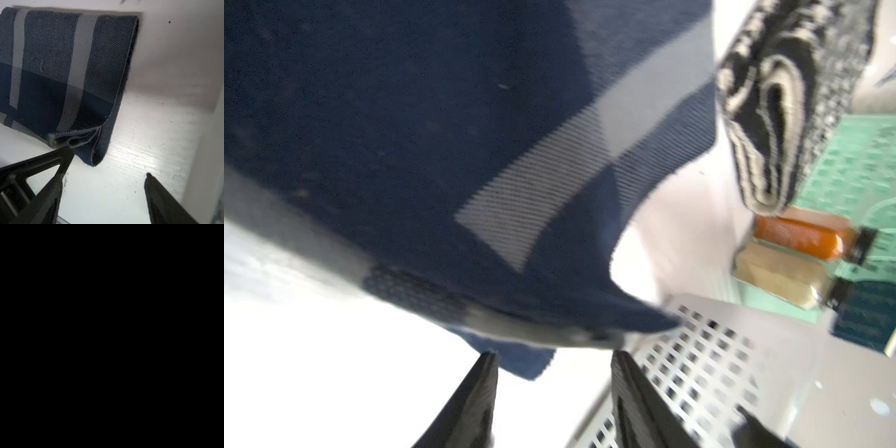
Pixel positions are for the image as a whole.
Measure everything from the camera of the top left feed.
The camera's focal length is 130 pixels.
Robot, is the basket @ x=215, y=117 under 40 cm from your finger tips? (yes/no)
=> yes
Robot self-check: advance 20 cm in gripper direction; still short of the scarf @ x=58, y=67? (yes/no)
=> no
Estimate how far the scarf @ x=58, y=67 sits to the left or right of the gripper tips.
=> That's 7.4 cm left.
